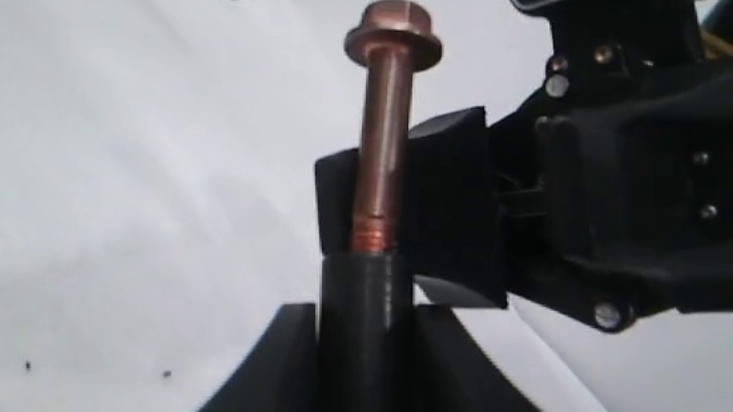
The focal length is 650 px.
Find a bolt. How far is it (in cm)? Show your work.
Position in the image: (385, 133)
Edge pixels: (392, 0), (399, 206)
Apparent size = √((399 − 392)² + (206 − 0)²) = 206 px
True size ≈ 3.6 cm
Depth = focal length × true size / apparent size = 650 × 3.6 / 206 = 11.4 cm
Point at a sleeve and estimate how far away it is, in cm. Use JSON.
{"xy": [362, 390], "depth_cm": 9.9}
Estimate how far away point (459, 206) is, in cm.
18.6
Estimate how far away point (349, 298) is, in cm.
10.4
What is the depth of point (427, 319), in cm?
10.5
